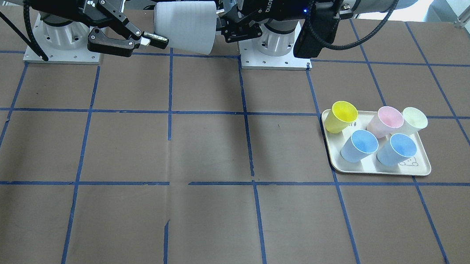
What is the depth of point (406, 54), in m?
1.145
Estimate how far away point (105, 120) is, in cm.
94.2
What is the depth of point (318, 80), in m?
1.062
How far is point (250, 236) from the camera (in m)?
0.792
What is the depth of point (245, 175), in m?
0.874
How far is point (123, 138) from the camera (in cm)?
91.6
